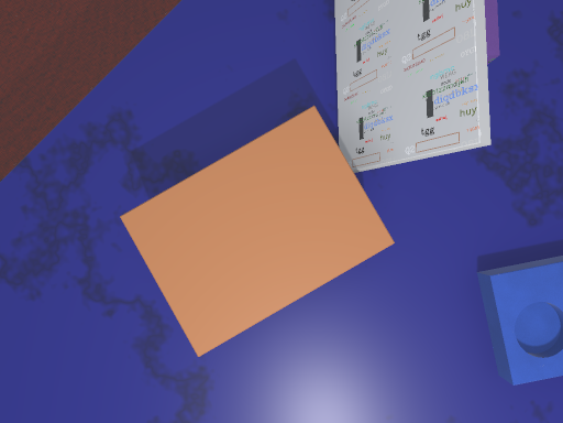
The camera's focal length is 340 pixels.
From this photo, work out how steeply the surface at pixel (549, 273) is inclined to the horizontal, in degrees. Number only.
0
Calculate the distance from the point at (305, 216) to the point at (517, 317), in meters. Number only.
0.208
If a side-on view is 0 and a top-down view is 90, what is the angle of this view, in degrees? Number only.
88
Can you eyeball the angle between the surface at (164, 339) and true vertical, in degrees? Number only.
90
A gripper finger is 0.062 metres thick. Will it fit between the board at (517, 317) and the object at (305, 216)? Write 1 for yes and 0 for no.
1
